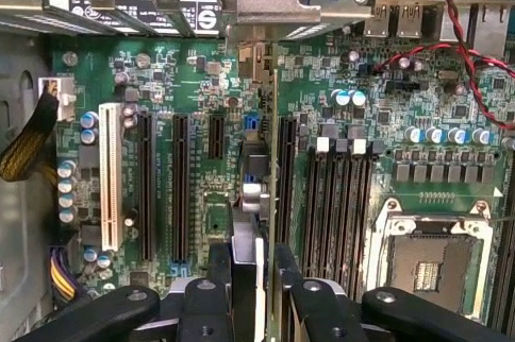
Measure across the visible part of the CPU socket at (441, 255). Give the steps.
Physical span ~ 7.9 cm
Endpoints: (368, 247), (489, 261)
Apparent span = sqrt((489 - 368)**2 + (261 - 247)**2) = 122 px
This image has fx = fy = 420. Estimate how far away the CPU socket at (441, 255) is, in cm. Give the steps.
Depth = focal length * physical span / apparent span = 420 * 7.9 / 122 = 27.2 cm
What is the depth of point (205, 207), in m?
0.257
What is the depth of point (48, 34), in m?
0.240
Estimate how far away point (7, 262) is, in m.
0.212
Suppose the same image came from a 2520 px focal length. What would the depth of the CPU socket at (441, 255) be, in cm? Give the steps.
Depth = focal length * physical span / apparent span = 2520 * 7.9 / 122 = 163.2 cm
